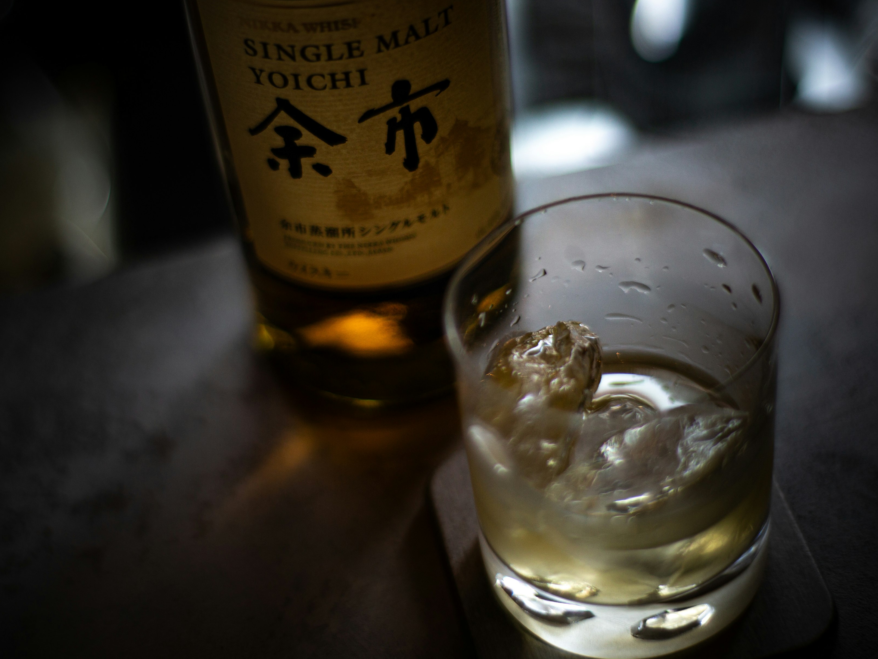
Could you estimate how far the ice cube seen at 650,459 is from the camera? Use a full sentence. The z-distance from the camera to the ice cube seen at 650,459 is 33.7 centimeters.
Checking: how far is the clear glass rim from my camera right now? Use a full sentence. Seen from the camera, the clear glass rim lies at a depth of 37.9 centimeters.
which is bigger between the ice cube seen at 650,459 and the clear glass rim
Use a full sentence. In actual size, the bigger of the clear glass rim and the ice cube seen at 650,459 is the clear glass rim.
